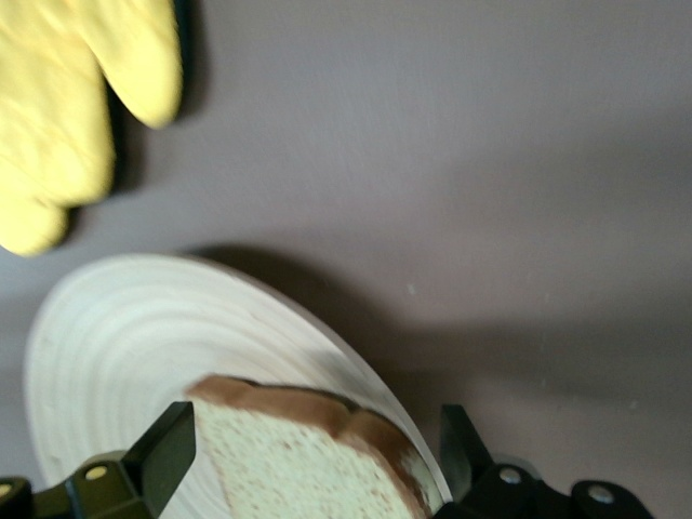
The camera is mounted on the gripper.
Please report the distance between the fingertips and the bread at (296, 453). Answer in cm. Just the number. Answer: 4.0
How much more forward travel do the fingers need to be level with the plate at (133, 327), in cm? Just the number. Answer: 8.4
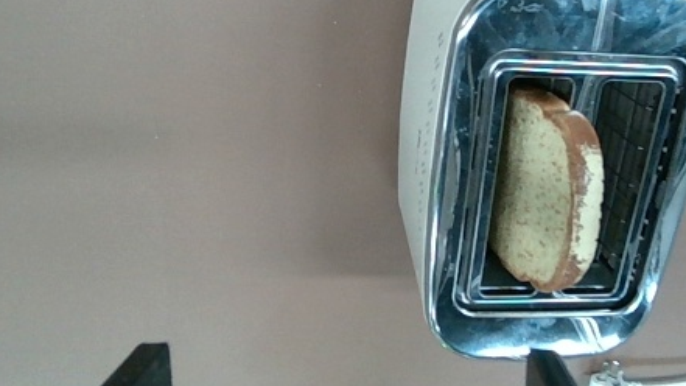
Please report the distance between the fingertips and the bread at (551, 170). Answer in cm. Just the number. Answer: 18.1
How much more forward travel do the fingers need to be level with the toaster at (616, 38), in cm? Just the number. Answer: 15.9
